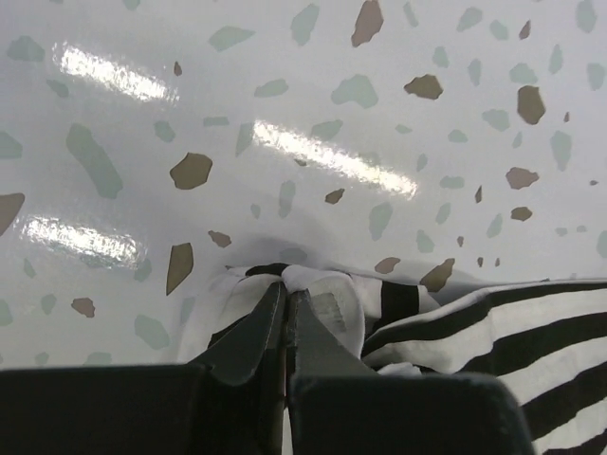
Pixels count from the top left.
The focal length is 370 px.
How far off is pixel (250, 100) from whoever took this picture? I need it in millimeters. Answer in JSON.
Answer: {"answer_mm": 160}
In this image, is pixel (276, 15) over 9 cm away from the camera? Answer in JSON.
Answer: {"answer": true}
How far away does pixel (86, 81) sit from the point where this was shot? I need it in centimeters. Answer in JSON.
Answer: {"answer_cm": 14.5}
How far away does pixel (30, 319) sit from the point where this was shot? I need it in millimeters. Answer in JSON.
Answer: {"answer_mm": 163}
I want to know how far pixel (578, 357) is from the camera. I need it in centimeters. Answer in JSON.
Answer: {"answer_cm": 24.0}
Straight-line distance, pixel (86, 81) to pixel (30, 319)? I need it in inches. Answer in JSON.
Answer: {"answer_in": 4.2}
